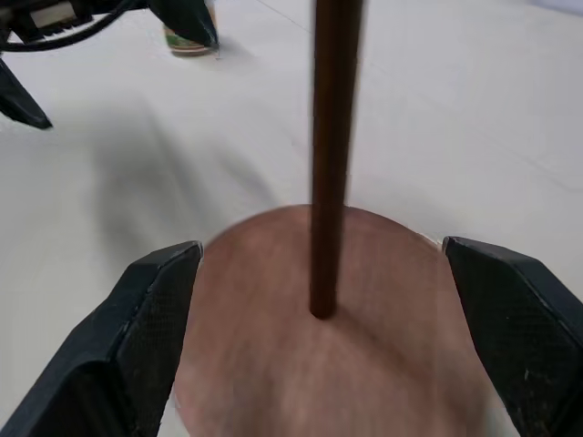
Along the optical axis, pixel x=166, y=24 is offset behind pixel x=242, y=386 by 0.03 m.
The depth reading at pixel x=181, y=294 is 0.09 m.
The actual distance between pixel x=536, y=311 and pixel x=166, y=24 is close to 0.18 m.
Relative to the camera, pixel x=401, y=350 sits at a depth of 0.15 m.
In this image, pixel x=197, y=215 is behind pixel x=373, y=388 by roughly 0.09 m.
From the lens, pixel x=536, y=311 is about 0.06 m away.
